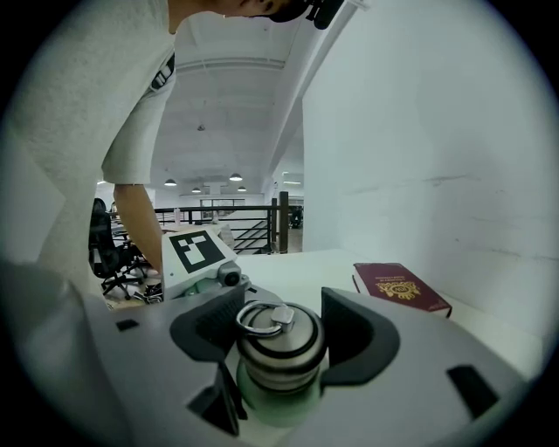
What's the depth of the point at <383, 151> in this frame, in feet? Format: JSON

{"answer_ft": 1.2}

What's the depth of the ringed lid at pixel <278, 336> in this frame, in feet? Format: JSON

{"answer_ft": 0.2}

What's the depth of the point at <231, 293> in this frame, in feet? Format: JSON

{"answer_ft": 0.3}

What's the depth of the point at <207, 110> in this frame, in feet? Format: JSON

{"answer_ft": 7.5}

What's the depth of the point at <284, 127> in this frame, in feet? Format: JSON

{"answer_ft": 5.5}

